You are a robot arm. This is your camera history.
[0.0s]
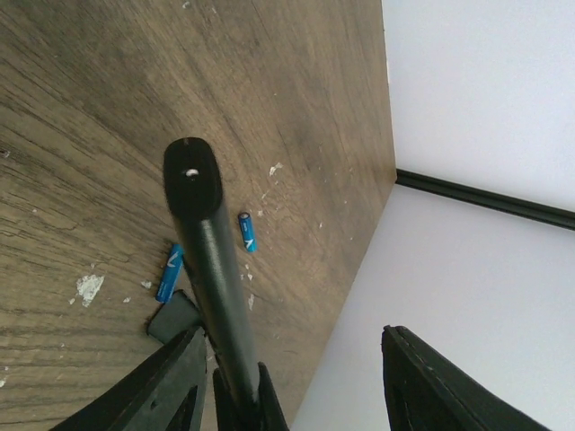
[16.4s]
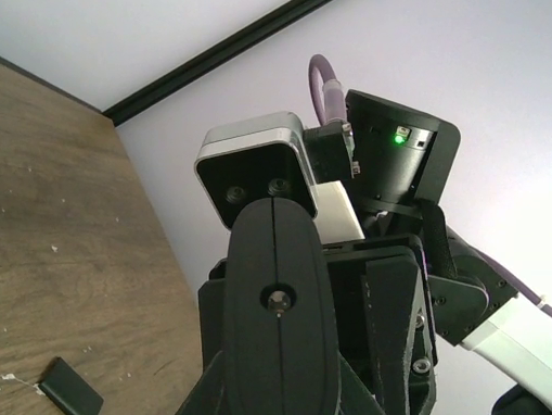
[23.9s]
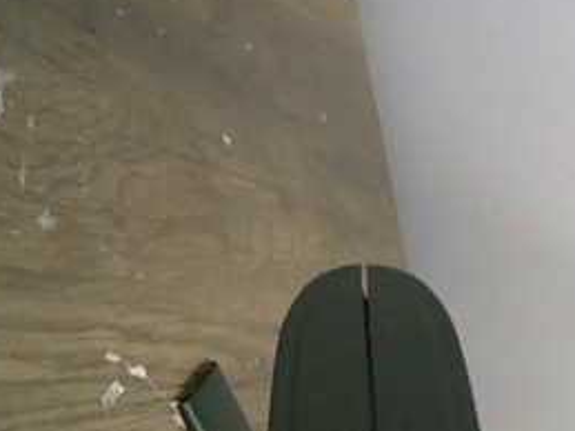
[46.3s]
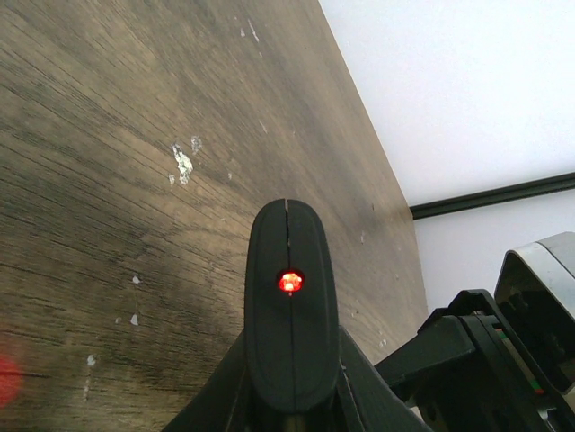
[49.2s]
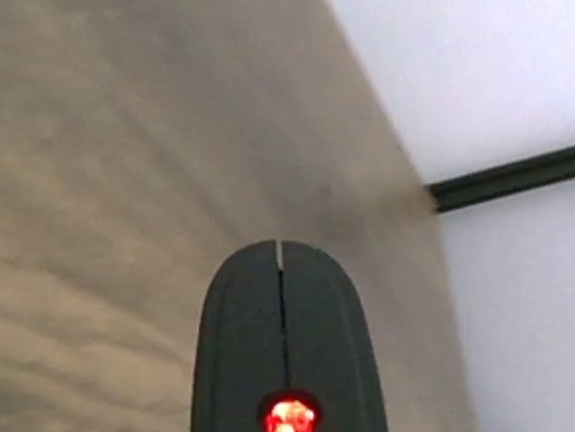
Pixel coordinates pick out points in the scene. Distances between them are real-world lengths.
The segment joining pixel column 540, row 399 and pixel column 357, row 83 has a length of 40.7 cm.
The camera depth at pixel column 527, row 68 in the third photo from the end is 78.4 cm.
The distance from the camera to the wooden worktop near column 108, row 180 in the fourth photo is 10.7 cm.
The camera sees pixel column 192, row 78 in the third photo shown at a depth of 45.5 cm.
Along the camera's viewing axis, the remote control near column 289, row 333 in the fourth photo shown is 5.9 cm out.
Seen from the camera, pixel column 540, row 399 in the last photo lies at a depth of 81.6 cm.
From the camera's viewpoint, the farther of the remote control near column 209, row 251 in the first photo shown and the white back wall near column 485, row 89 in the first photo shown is the white back wall.
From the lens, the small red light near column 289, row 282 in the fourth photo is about 6.4 cm away.
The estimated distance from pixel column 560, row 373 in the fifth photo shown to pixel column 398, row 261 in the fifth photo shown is 32.2 cm.
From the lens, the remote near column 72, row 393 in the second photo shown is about 38.1 cm away.
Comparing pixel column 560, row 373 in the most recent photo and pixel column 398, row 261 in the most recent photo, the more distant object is pixel column 560, row 373 in the most recent photo.
